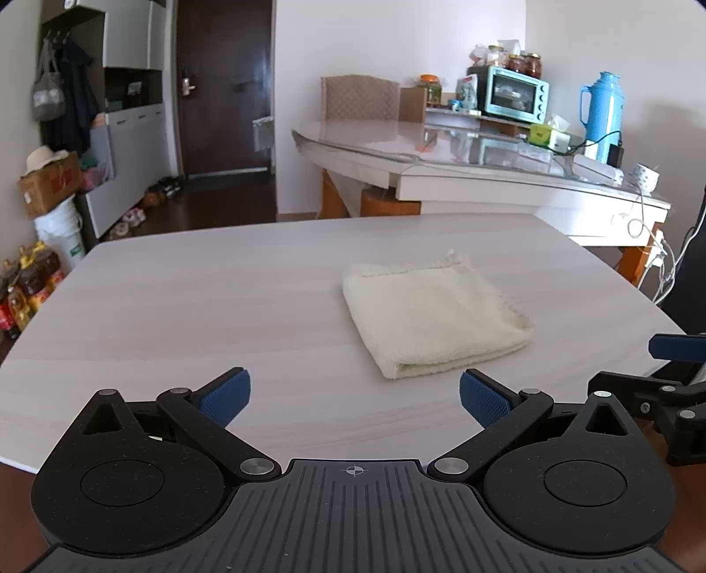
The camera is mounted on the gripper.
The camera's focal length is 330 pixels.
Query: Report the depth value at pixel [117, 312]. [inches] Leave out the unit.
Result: 11.2
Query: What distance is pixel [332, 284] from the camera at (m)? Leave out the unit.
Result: 0.340
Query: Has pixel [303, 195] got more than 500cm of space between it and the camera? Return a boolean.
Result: false
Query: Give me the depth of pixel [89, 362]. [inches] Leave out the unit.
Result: 8.7
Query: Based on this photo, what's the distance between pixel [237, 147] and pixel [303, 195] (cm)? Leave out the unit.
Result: 169.4
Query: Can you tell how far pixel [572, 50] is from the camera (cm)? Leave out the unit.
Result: 117.5
